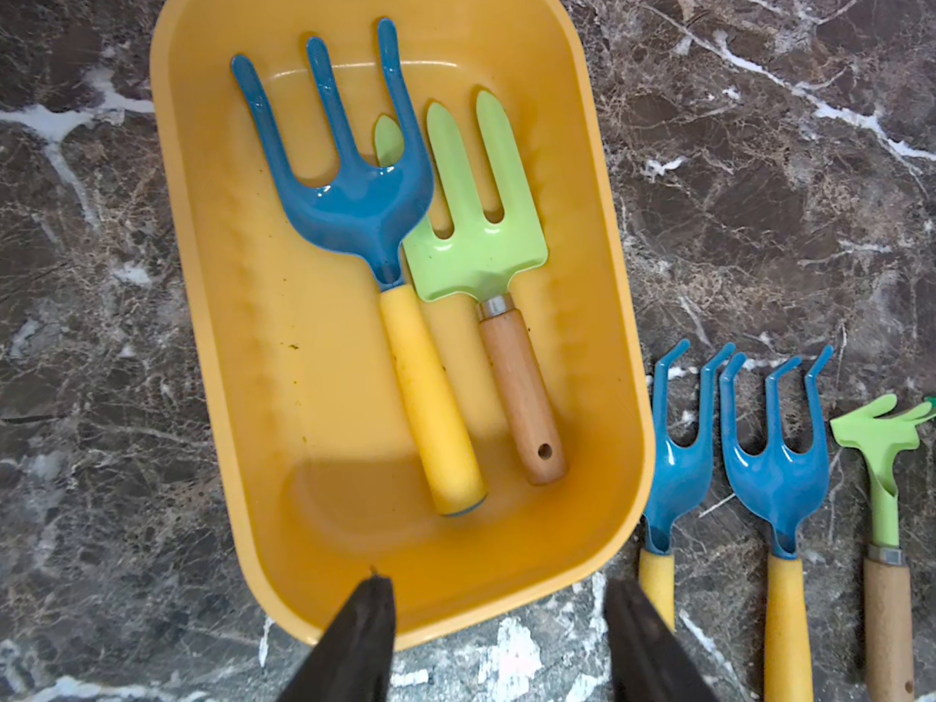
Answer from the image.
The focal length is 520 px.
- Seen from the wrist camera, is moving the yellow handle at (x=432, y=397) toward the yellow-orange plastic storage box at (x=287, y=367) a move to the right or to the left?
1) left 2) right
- 1
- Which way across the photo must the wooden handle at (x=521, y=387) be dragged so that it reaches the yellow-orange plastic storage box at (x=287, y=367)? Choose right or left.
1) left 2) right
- 1
